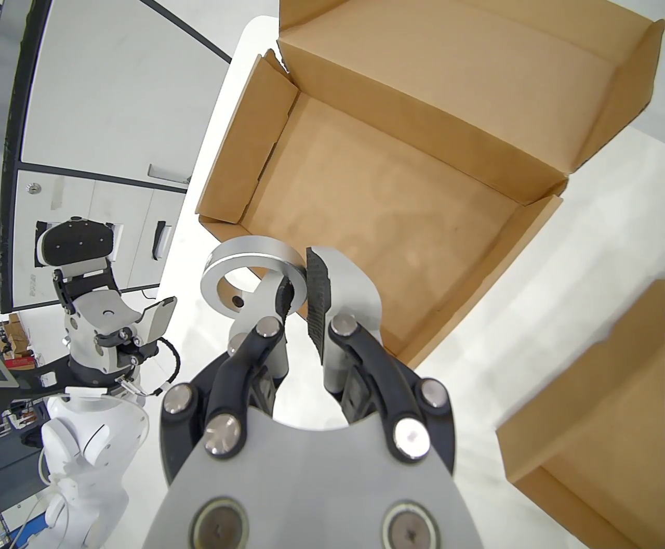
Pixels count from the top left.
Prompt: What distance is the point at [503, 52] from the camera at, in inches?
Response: 8.0 in.

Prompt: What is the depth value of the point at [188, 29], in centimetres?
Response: 49.1 cm.

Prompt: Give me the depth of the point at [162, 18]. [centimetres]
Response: 44.9 cm.

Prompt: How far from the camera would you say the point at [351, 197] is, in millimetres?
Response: 303 mm.

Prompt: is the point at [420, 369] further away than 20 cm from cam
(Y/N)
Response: Y.

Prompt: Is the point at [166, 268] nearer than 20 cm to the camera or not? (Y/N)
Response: N.

